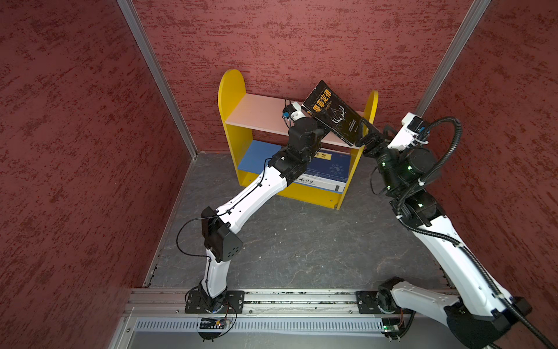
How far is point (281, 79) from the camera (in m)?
0.931
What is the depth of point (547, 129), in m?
0.548
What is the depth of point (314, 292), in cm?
78.7
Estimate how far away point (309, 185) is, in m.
0.922
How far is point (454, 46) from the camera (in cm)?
82.2
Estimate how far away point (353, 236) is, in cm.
92.9
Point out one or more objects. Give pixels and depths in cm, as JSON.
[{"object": "aluminium base rail", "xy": [298, 312], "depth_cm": 74.3}]
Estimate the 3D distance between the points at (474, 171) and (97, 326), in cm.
133.6
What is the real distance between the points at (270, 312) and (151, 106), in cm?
94.0
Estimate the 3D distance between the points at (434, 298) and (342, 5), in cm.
93.0
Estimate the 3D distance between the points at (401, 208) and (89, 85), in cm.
89.4
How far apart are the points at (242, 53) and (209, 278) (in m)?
0.824
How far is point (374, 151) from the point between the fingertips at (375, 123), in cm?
10.4
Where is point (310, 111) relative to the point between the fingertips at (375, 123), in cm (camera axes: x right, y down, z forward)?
-17.5, -5.5, 7.2
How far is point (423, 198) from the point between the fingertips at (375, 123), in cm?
24.0
